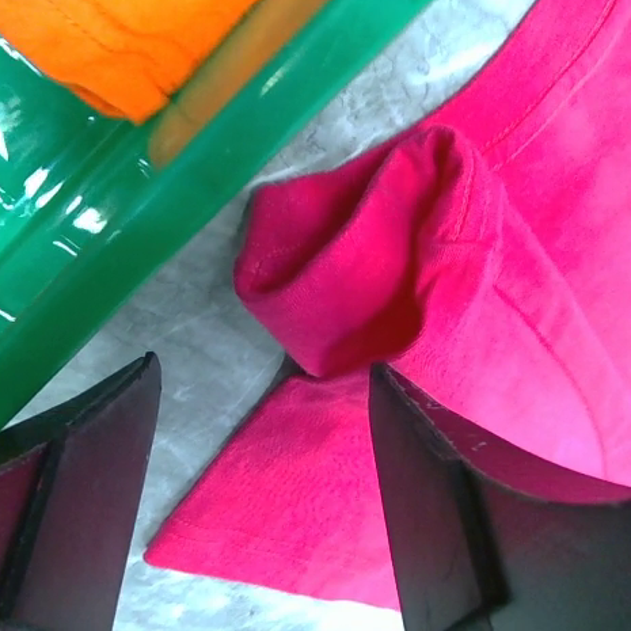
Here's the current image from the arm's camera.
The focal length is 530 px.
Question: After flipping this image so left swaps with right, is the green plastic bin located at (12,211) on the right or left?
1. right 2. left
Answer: 1

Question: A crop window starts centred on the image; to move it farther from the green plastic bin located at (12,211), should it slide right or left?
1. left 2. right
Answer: 2

